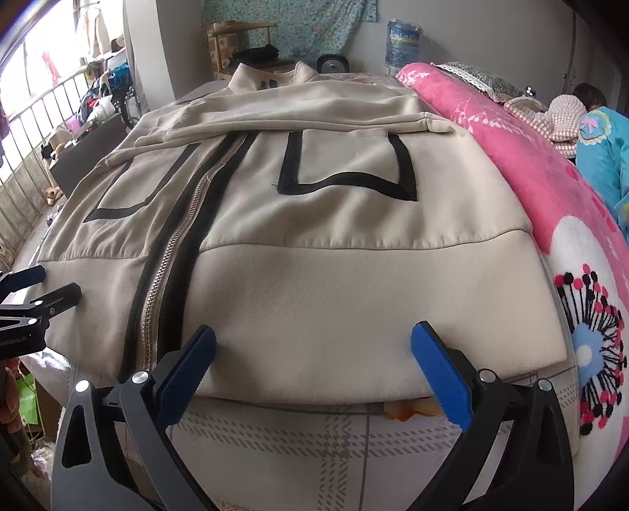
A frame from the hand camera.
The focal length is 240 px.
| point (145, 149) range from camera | 9.8 inches |
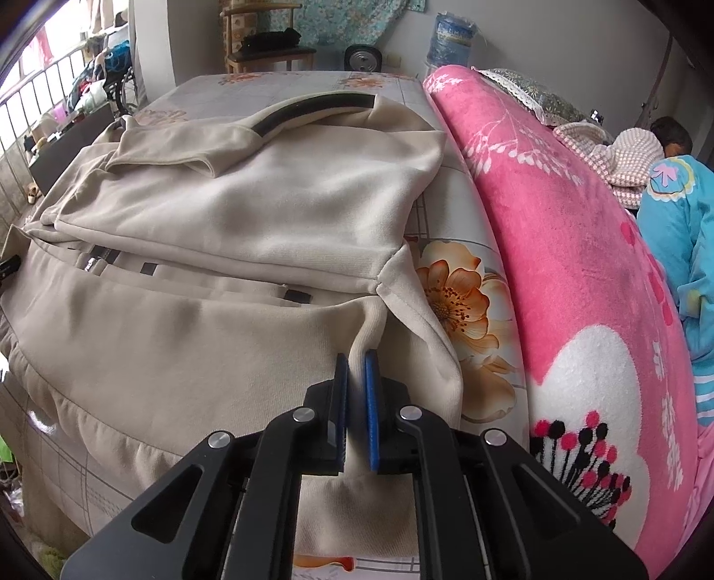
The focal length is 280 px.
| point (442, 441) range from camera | 2.5 inches |
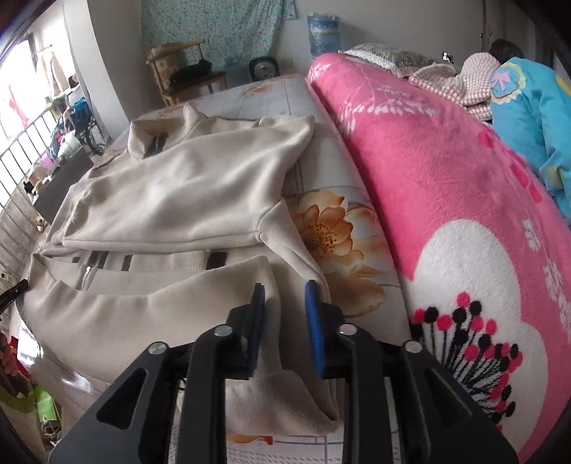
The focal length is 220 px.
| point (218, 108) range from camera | 16.8 inches |
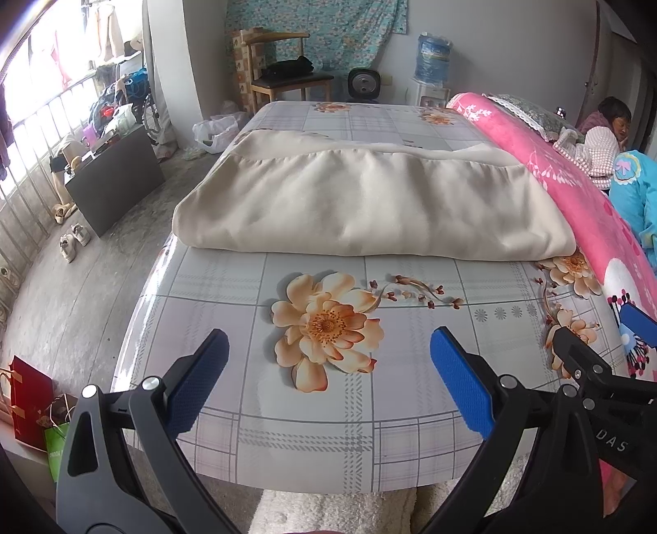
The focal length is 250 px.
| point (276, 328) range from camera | 8.1 inches |
